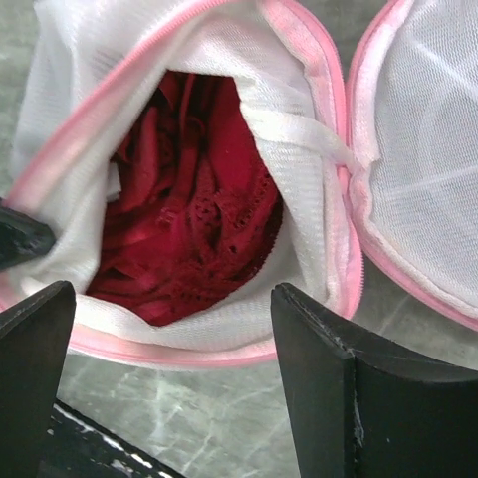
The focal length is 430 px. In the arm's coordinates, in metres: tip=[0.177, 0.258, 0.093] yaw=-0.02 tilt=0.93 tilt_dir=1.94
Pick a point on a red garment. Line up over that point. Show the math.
Red garment: pixel (194, 214)
Spot straight below the gripper: (221, 277)
Offset right in the image ≈ -0.012 m
Offset up in the image ≈ 0.028 m
Image right, in the arm's axes = (cos(yaw), sin(yaw)) = (cos(-0.02), sin(-0.02)) = (1.000, -0.020)
Image up, in the arm's axes = (-sin(yaw), cos(yaw)) = (0.020, 1.000)
Move = offset right · image right + offset up · image up = -0.012 · (1.000, -0.020) + 0.028 · (0.020, 1.000) = (-0.011, 0.028) m
Goal = tip + move = (0.177, 0.258) + (-0.011, 0.028) = (0.166, 0.286) m
Distance to move = √((-0.011)² + 0.028²) = 0.030 m
Already lined up (within 0.02 m)? 0.030 ≥ 0.02, so no
